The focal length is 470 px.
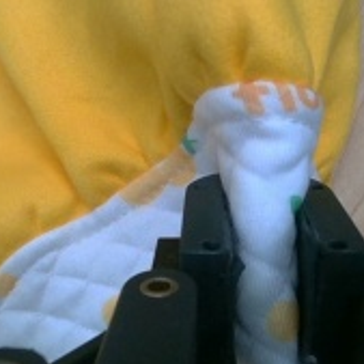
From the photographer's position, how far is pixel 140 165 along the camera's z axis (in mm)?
124

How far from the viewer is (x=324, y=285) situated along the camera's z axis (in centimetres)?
7.4

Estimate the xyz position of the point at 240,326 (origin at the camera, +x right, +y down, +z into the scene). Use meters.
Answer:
(0.011, 0.026, 0.083)

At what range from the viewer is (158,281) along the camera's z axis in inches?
2.86

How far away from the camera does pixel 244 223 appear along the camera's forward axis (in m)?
0.085

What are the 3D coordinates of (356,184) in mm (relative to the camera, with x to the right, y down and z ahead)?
(65, 1, 170)

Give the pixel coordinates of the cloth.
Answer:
[104,59]

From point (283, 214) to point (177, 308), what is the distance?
30 mm

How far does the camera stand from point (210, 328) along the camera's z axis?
0.257 feet

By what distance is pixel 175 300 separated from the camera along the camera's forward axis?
0.067 m

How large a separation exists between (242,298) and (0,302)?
0.208 ft

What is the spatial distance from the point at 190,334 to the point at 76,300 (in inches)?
2.14

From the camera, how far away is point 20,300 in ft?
0.370

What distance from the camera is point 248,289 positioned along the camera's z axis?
83 millimetres
